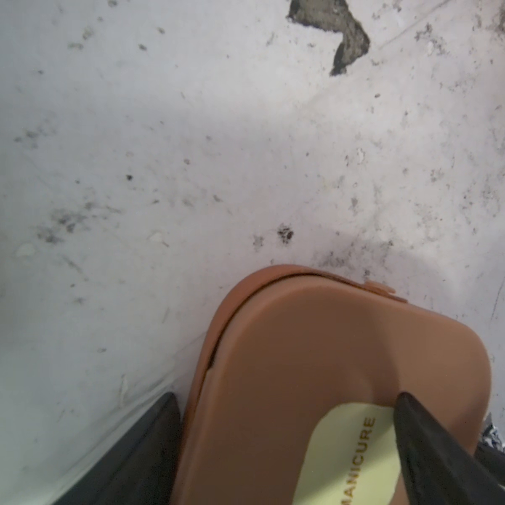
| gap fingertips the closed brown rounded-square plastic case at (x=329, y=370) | 2 centimeters |
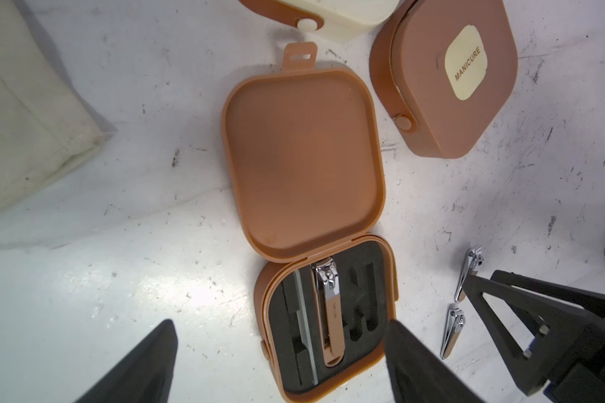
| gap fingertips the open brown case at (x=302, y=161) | 10 centimeters |
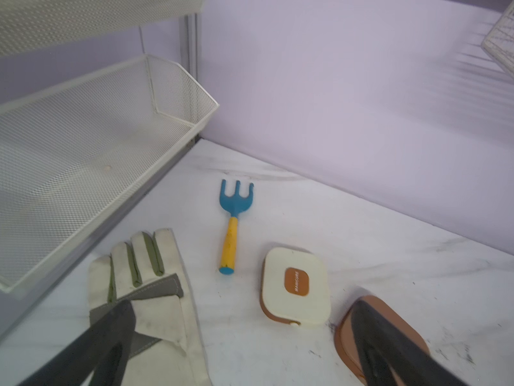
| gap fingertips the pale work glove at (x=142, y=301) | 28 centimeters |
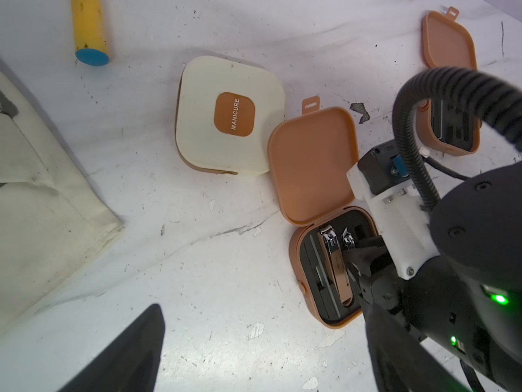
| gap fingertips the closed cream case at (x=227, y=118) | 19 centimeters |
